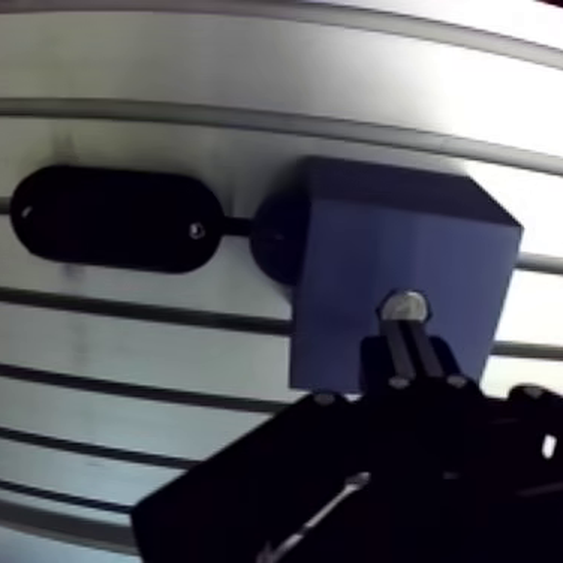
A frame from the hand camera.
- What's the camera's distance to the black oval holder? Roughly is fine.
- ~247 millimeters
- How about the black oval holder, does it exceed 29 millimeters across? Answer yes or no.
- yes
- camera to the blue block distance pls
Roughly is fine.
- ~190 millimeters
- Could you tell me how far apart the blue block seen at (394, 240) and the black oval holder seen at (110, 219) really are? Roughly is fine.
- ~131 millimeters
